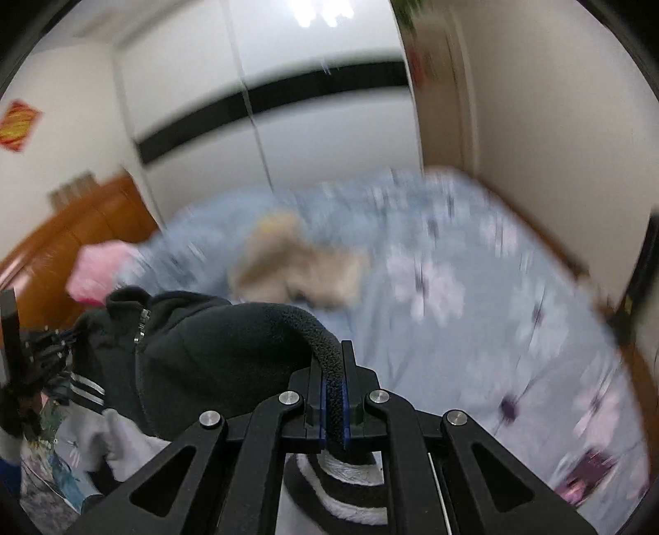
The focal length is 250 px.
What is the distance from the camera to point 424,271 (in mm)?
611

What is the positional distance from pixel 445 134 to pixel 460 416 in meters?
3.42

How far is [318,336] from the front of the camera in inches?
4.26

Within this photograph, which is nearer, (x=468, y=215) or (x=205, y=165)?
(x=468, y=215)

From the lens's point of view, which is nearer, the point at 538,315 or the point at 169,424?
the point at 169,424

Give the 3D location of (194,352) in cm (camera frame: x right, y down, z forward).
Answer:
(-8.6, 4.6, 14.1)

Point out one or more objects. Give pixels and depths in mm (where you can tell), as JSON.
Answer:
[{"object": "bed", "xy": [473, 296], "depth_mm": 508}, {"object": "tan garment", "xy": [288, 263]}, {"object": "ceiling lamp", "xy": [323, 12]}]

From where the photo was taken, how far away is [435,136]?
100.29 inches

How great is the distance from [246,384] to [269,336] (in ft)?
0.13

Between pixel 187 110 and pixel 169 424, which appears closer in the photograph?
pixel 169 424

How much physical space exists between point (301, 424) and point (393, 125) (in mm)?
1766

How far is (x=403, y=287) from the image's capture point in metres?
0.56

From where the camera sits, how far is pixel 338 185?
111.4cm

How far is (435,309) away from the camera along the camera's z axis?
0.51m

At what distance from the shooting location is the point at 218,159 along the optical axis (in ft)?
5.17

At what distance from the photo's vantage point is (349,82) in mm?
1250

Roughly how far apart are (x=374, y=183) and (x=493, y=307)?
30.35 inches

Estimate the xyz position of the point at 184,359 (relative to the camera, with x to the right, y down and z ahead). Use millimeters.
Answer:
(-96, 53, 144)
